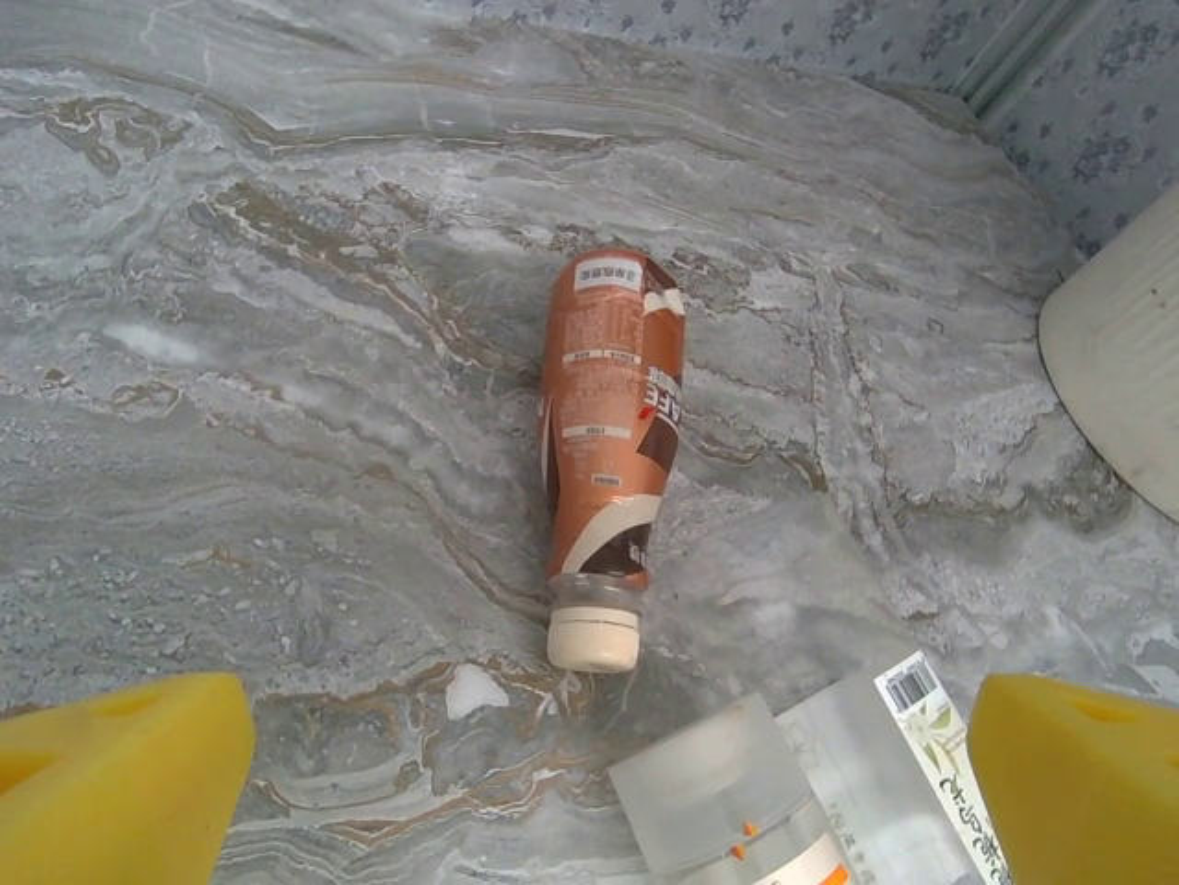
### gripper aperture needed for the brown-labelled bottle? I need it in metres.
0.050

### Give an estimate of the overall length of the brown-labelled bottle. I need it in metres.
0.165

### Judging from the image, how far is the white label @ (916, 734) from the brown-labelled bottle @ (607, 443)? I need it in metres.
0.146

